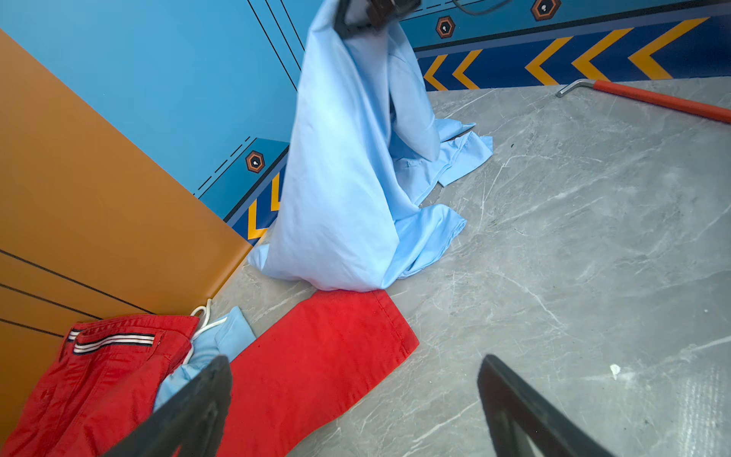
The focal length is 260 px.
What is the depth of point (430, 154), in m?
0.406
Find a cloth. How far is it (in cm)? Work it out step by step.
Position in the image: (339, 343)
Opposite edges: (266, 332), (337, 416)
Size in the image = sqrt((337 - 266)**2 + (416 - 332)**2) = 110 px
True size ~ 15.0 cm
Depth = focal length * true size / size in the image = 260 * 15.0 / 110 = 35.5 cm
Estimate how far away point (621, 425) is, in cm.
23.3
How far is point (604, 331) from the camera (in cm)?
27.4
